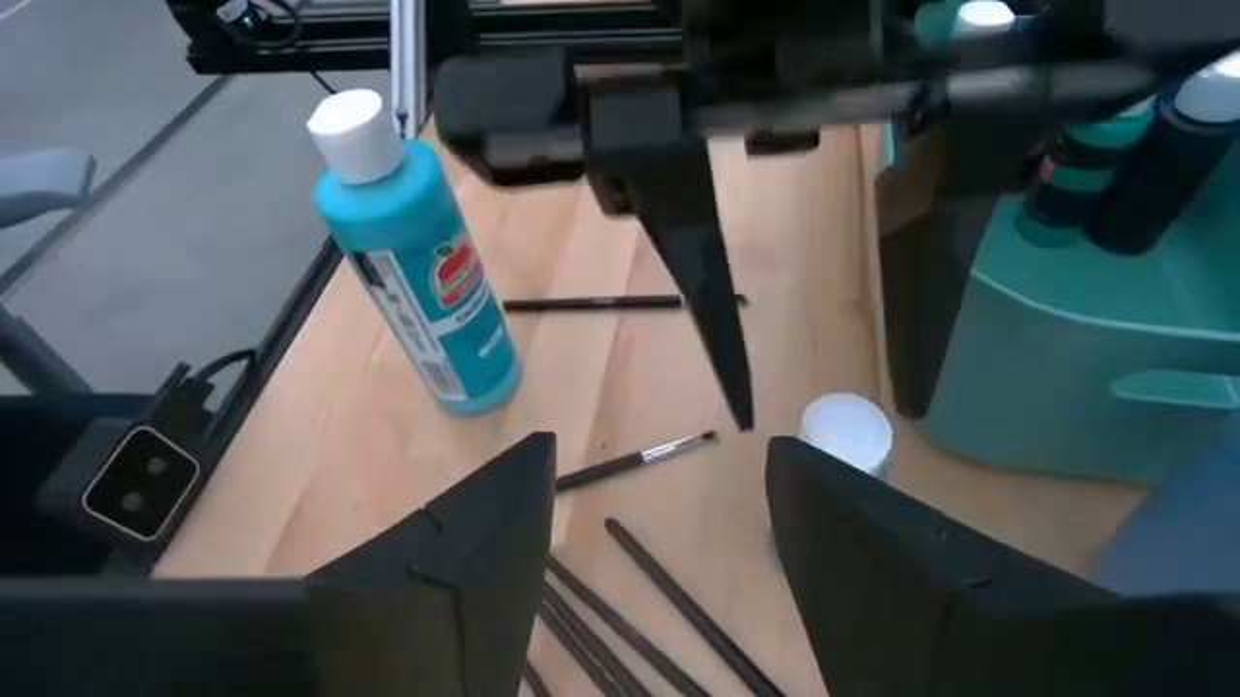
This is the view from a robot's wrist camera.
<question>Measured from the camera, what are the coordinates of the white-capped blue bottle along x right, y down, z forward? Please use centimetres.</question>
<answer>[-8.3, -5.5, 22.6]</answer>
